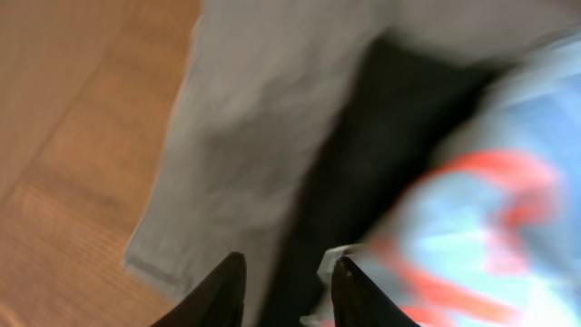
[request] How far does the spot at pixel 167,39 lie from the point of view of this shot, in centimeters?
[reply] 24.8cm
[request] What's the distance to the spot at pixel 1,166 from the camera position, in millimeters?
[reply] 236mm
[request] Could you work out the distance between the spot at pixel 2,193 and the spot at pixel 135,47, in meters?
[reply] 0.157m
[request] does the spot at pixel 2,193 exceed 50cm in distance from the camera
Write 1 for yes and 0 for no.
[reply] 0
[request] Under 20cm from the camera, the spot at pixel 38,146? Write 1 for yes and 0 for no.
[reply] 0
